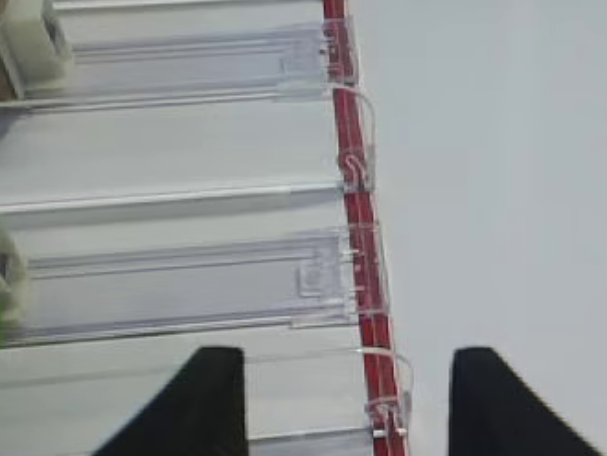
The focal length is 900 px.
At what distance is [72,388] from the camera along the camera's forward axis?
0.318 m

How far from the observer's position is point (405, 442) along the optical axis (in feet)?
0.988

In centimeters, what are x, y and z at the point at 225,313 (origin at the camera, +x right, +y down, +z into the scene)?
(-2.9, 3.1, 33.3)

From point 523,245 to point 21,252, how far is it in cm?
19.3

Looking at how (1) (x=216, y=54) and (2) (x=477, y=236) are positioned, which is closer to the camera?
(2) (x=477, y=236)

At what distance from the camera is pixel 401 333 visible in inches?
12.79

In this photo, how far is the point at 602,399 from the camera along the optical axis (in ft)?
1.007

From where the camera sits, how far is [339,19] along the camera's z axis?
424mm

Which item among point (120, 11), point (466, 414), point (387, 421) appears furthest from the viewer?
point (120, 11)

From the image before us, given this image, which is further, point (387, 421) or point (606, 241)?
point (606, 241)

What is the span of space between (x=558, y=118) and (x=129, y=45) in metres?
0.197

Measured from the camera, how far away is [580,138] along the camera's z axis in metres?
0.376

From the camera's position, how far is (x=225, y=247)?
1.149 ft

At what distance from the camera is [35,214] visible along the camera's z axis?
0.362 meters

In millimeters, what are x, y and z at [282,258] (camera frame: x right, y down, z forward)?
(-8, 12, 346)

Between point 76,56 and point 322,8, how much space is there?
0.383 feet

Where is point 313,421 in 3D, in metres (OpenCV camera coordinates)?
(0.004, 0.066, 0.307)

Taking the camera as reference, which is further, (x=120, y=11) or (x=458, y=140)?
(x=120, y=11)

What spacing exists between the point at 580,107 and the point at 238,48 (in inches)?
6.17

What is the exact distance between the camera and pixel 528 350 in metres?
0.319

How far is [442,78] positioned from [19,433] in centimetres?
22.7

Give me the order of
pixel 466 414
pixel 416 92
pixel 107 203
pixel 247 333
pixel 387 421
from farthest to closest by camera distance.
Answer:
pixel 416 92, pixel 107 203, pixel 247 333, pixel 387 421, pixel 466 414

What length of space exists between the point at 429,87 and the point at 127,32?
0.143 m
